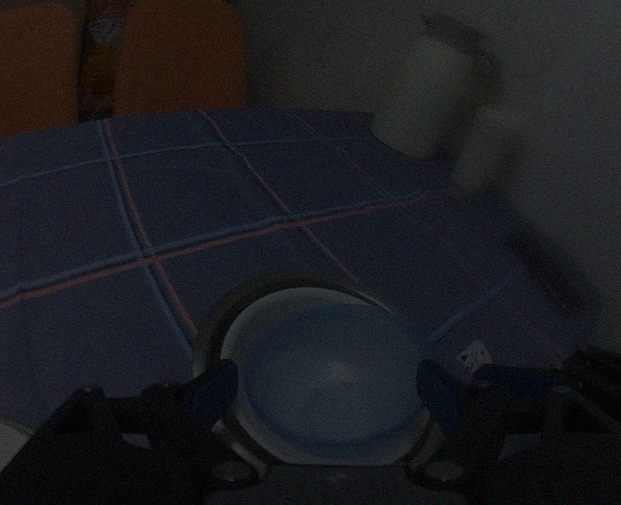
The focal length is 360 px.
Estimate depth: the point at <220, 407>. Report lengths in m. 0.112
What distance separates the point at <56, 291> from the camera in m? 0.215
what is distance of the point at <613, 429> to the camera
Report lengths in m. 0.053
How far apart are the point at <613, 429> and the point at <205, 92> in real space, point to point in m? 1.016
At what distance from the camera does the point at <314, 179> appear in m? 0.431
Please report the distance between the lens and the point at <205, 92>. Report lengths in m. 0.880
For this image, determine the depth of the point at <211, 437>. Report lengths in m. 0.069
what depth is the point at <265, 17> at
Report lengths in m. 1.025
